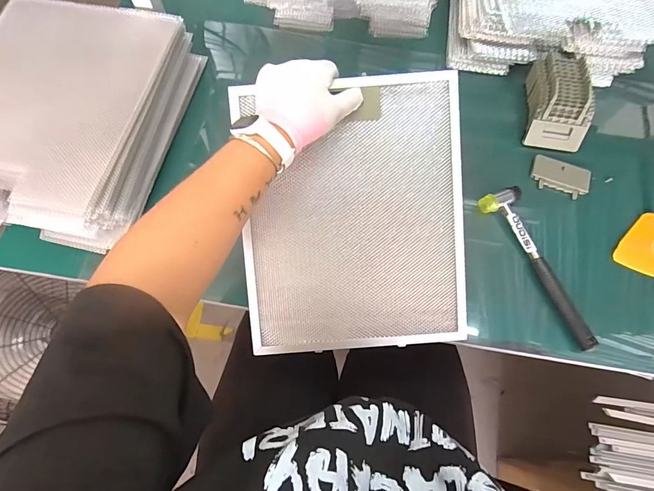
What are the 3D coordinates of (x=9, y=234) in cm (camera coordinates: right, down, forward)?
(-43.7, -1.6, 49.6)

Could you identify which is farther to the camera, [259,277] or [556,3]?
[556,3]

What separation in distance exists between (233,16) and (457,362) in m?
1.001

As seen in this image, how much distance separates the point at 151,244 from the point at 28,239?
1.103 feet

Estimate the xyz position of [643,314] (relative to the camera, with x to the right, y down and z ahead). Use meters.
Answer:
(0.541, 0.118, 0.617)

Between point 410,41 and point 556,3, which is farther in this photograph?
point 410,41

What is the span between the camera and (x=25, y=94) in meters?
0.508

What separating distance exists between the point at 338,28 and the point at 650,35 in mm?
487

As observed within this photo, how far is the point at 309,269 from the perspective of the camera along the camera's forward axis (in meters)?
0.476

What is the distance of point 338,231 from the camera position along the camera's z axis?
469mm

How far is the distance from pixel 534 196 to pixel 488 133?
12.33 inches

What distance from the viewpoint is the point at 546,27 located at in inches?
21.11

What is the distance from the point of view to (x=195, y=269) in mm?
316

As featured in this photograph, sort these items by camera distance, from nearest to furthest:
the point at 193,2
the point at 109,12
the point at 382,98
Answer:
the point at 382,98
the point at 109,12
the point at 193,2

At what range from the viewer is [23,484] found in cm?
18.4

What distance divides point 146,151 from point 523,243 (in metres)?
0.552

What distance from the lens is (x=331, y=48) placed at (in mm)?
684

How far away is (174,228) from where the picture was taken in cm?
30.2

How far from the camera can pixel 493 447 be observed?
1084mm

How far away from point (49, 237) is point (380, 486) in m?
0.534

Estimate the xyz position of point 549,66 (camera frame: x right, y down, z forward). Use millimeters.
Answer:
(357, -286, 578)

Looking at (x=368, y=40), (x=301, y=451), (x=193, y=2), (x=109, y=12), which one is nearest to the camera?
(x=301, y=451)

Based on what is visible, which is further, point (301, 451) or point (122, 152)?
point (122, 152)
